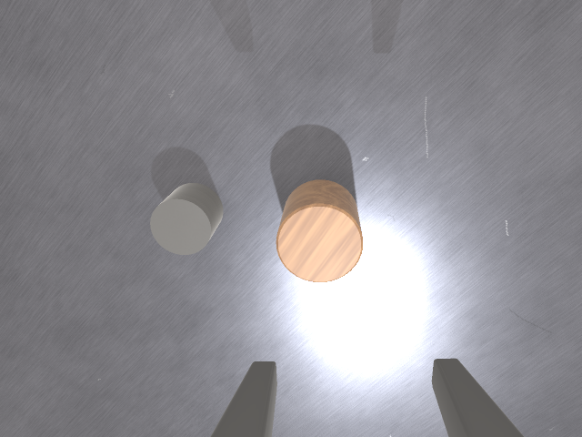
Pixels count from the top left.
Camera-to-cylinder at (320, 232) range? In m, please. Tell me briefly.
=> 0.191 m from the camera.
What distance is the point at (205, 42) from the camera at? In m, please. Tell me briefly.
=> It's 0.202 m away.
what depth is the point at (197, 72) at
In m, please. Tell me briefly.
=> It's 0.207 m away.
